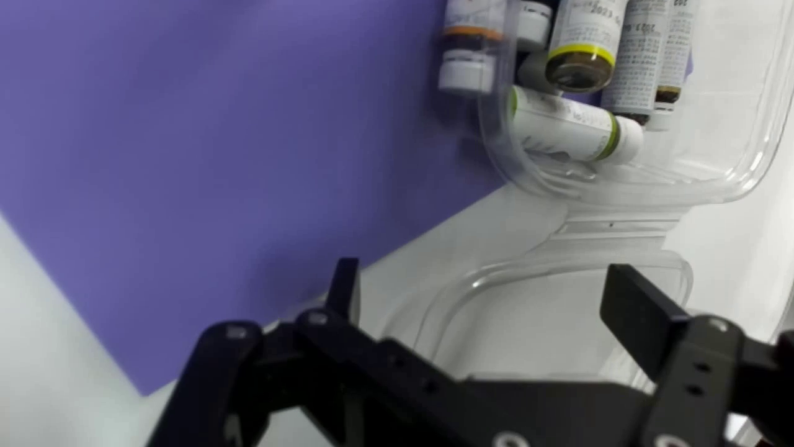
[request] open gripper how much for the lid near (464, 75) (millimeters)? Number only.
[reply] 12
[request] Sanity check: how long is the lid near (464, 75) really (millimeters)? Number only.
[reply] 20
[request] From where this photo was taken, how far away is the lid near (464, 75) (millimeters)? Number only.
[reply] 165
